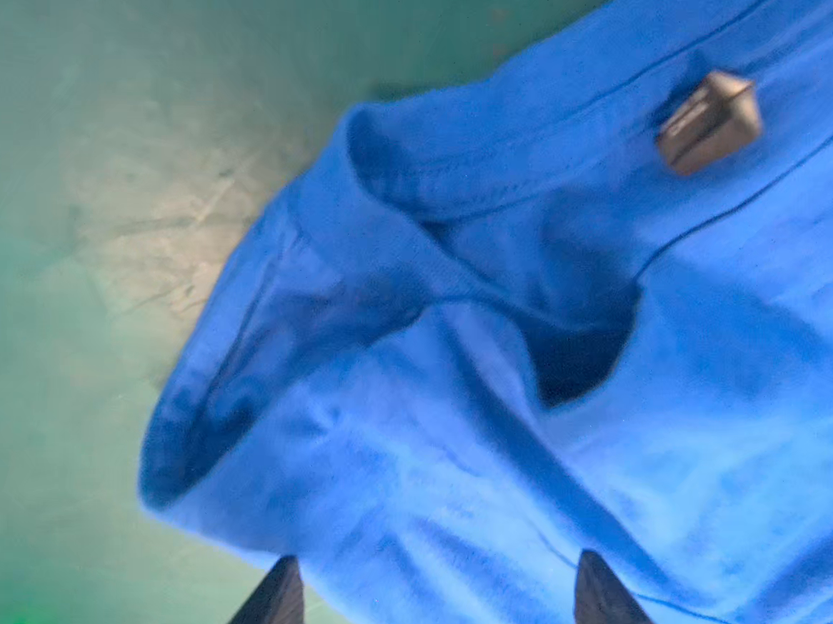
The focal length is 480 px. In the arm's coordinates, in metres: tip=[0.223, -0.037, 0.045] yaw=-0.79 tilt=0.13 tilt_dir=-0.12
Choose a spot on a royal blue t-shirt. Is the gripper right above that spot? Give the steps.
Royal blue t-shirt: pixel (397, 408)
Going straight down, the gripper lands at: (426, 447)
Offset right in the image ~ -0.006 m
Offset up in the image ~ 0.012 m
Image right, in the arm's axes = (cos(yaw), sin(yaw)) = (cos(-0.79), sin(-0.79)) = (0.704, -0.710)
Image up, in the arm's axes = (-sin(yaw), cos(yaw)) = (0.710, 0.704)
Move = offset right * image right + offset up * image up = -0.006 * (0.704, -0.710) + 0.012 * (0.710, 0.704) = (0.004, 0.013) m
Target = tip + move = (0.223, -0.037) + (0.004, 0.013) = (0.227, -0.024) m
Length of the move = sqrt(0.004**2 + 0.013**2) = 0.014 m
Lined up (within 0.02 m)? 0.014 < 0.02, so yes
